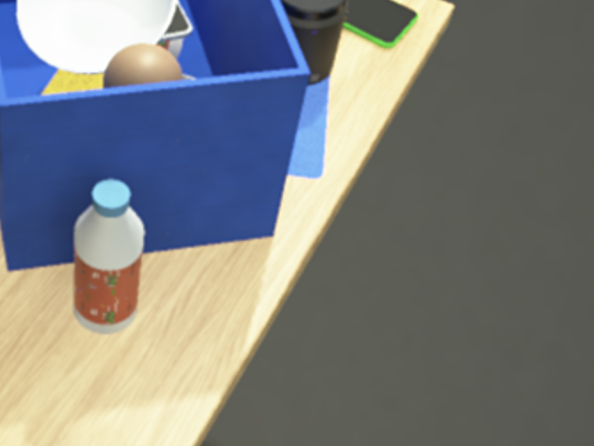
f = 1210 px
What's the depth to the bottle at pixel [106, 261] (feet)? Roughly is fine. Format: JSON
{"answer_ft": 3}

In this picture, how far from the camera is the spot at [30, 66] (feet)? Roughly is fine. Format: JSON
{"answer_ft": 4}

I'd like the distance from the camera to the spot at [216, 73]. Answer in feet. Roughly is fine. Format: JSON
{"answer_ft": 4}

Would you say the spot at [395, 18] or the spot at [73, 43] is farther from the camera? Format: JSON
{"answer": "spot at [395, 18]"}

Who is nearer to the camera, the spot at [419, 292] or the spot at [82, 69]? Format: JSON
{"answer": "spot at [82, 69]"}

Depth to the spot at [285, 430], please. Answer in feet. Roughly is fine. Format: JSON
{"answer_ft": 6}

